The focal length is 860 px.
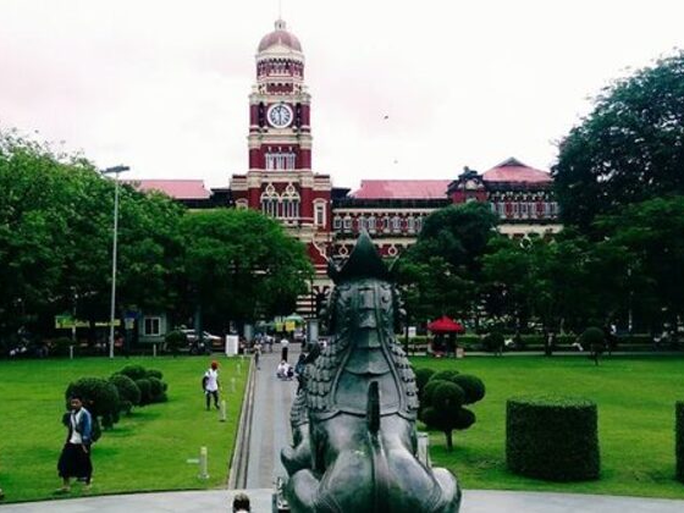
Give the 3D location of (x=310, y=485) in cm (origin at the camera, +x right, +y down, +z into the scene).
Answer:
(-29, 211, 788)

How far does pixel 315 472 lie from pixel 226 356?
142 ft

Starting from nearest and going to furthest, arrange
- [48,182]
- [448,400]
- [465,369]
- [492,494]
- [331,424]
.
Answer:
[331,424]
[492,494]
[448,400]
[465,369]
[48,182]

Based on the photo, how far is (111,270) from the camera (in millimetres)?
48865

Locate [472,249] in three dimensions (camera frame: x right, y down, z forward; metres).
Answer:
(11.19, -0.58, 73.78)

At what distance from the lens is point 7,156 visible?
50064 millimetres

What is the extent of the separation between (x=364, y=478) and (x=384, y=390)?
4.14 ft

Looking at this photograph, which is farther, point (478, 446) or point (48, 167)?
point (48, 167)

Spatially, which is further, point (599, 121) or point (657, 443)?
point (599, 121)

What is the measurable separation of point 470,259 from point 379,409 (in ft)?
219

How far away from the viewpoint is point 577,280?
46041 mm

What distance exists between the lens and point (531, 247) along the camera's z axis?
2020 inches

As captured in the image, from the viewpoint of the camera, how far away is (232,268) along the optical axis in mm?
60936

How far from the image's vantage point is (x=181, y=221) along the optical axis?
60.1 m

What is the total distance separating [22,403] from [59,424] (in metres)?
4.93

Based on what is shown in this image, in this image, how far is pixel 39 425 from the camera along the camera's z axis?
2119 cm

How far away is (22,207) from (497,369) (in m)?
27.6

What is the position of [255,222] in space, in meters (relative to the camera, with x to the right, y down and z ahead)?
(-6.31, -2.46, 62.61)

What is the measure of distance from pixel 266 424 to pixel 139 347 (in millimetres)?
37044

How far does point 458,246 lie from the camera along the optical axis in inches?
2815

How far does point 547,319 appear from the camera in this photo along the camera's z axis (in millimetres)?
49125

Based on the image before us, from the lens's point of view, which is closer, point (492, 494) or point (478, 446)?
point (492, 494)

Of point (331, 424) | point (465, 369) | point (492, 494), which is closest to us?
point (331, 424)
